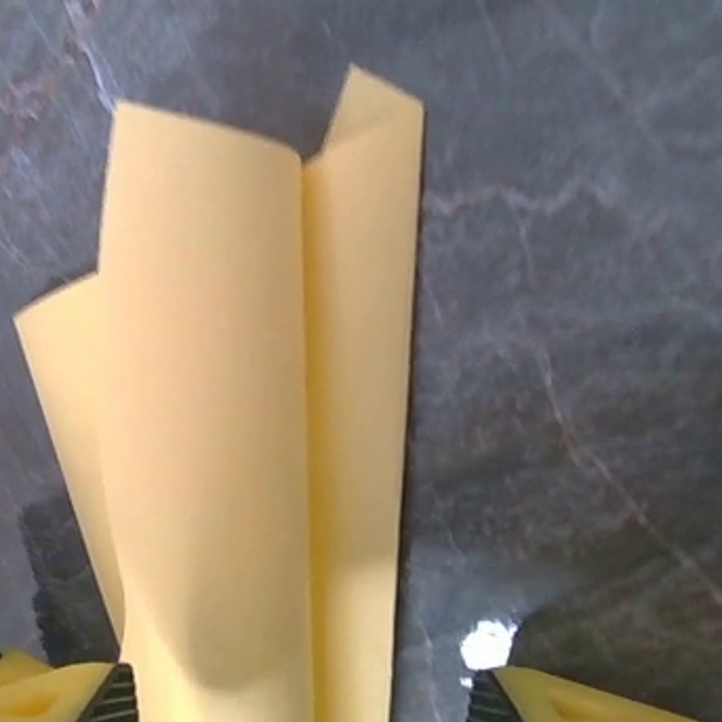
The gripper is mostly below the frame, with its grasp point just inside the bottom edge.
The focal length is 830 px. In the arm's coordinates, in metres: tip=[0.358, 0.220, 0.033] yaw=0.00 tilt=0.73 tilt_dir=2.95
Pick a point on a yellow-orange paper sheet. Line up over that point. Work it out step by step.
Yellow-orange paper sheet: pixel (219, 375)
Going straight down, the gripper lands at: (370, 650)
Gap right in the image ~ -0.016 m
Gap up in the image ~ 0.035 m
Image right, in the arm's axes = (cos(yaw), sin(yaw)) = (cos(0.00), sin(0.00)) = (1.000, 0.000)
Image up, in the arm's axes = (-sin(yaw), cos(yaw)) = (0.000, 1.000)
Move = gap right * image right + gap up * image up = -0.016 * (1.000, 0.000) + 0.035 * (0.000, 1.000) = (-0.016, 0.035) m
New position = tip + move = (0.358, 0.220) + (-0.016, 0.035) = (0.342, 0.255) m
Distance to move = sqrt((-0.016)**2 + 0.035**2) = 0.038 m
Already lined up (within 0.02 m)? 0.038 >= 0.02, so no
